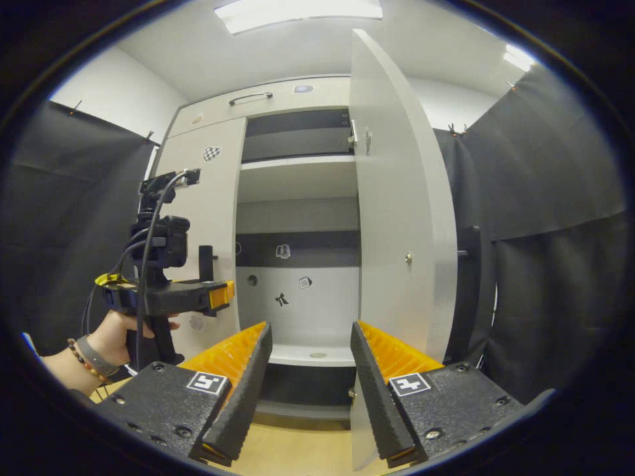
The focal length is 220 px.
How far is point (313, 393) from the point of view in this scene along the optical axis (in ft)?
1.325

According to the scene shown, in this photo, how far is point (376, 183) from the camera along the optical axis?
0.223 metres

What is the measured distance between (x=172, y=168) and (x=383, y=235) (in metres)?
0.505

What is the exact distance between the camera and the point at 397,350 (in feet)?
0.313

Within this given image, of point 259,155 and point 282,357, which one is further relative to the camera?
point 259,155

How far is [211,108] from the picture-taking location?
42.7 centimetres

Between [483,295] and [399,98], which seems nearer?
[399,98]

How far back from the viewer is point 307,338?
2.112 feet

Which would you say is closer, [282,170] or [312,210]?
[282,170]

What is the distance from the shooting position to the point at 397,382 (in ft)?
0.198

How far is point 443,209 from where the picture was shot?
9.3 cm

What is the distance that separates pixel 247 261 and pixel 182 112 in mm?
617

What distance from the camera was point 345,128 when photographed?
48.2 cm

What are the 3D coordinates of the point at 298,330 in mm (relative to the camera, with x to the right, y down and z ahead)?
(-62, 354, 653)

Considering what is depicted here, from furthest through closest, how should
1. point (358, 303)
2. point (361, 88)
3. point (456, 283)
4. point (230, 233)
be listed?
point (358, 303)
point (230, 233)
point (361, 88)
point (456, 283)

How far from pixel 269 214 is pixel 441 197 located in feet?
2.119

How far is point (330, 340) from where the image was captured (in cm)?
63.6

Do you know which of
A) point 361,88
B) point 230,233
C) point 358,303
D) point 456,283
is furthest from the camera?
point 358,303

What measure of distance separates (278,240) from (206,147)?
0.401m

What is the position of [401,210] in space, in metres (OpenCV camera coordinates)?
(0.060, -0.022, 0.142)

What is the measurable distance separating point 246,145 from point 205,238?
14.66 inches

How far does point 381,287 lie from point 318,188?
42.3cm

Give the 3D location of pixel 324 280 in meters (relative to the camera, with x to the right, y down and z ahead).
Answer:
(0.023, 0.154, 0.661)
